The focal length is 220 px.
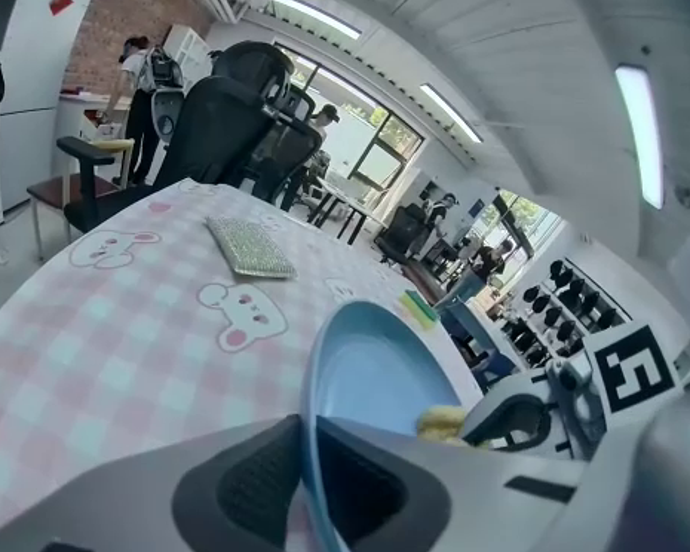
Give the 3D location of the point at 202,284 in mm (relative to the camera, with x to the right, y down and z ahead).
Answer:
(-132, 5, 182)

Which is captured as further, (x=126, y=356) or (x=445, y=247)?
(x=445, y=247)

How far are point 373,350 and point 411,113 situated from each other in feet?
16.64

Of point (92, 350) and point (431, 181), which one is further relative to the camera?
point (431, 181)

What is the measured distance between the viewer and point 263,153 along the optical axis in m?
1.03

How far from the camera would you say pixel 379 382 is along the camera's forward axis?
0.577 ft

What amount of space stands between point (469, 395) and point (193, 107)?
800 millimetres

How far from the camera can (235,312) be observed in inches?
7.12

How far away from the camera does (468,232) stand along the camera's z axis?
17.189ft

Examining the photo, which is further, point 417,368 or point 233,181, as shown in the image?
point 233,181

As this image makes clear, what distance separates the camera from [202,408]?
0.334 feet

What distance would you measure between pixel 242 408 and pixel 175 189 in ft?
1.25

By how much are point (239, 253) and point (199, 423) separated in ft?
0.59

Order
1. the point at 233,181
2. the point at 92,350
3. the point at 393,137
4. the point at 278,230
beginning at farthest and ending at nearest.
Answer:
the point at 393,137 → the point at 233,181 → the point at 278,230 → the point at 92,350

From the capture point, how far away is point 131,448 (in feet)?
0.19

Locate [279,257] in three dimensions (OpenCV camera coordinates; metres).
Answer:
(-0.084, -0.025, 0.281)

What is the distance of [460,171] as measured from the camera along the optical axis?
15.059 ft

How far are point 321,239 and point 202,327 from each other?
0.37 meters

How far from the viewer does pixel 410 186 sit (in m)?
4.29

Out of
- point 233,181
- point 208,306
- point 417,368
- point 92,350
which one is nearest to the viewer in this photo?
point 92,350

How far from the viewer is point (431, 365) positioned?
9.15 inches

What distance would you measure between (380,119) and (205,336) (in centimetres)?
507.9

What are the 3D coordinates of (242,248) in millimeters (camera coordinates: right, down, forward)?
(-117, -34, 241)
